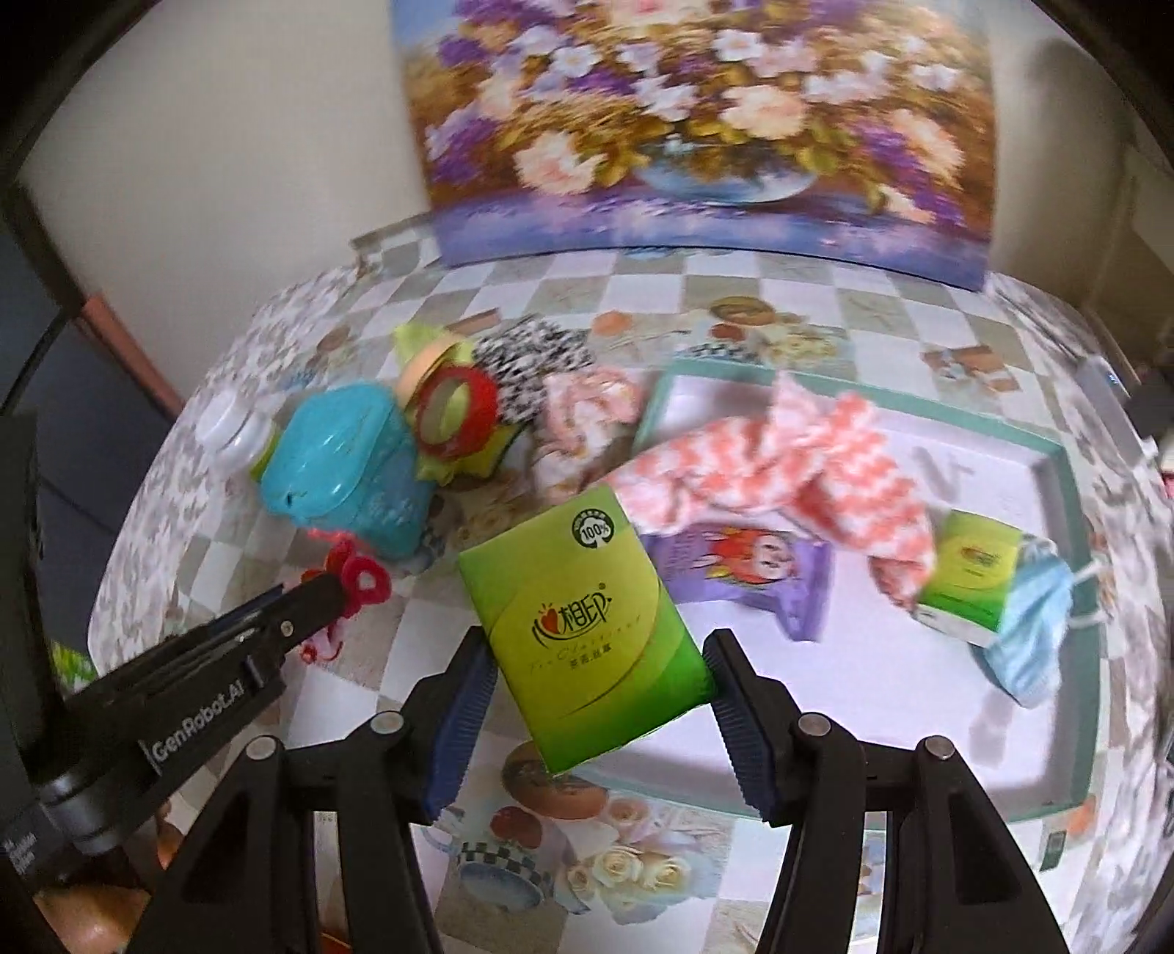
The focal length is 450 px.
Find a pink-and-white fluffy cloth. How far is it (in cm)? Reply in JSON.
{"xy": [813, 465], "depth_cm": 18.5}
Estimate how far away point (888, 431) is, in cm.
24.0
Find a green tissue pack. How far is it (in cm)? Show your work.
Position in the image: (596, 654)
Edges: (501, 669), (664, 589)
Size in pixels = √((664 − 501)² + (669 − 589)²) = 182 px
Actual size ≈ 4.5 cm
Distance from the camera = focal length × actual size / size in pixels = 450 × 4.5 / 182 = 11.1 cm
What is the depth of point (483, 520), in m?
0.269
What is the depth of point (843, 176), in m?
0.272
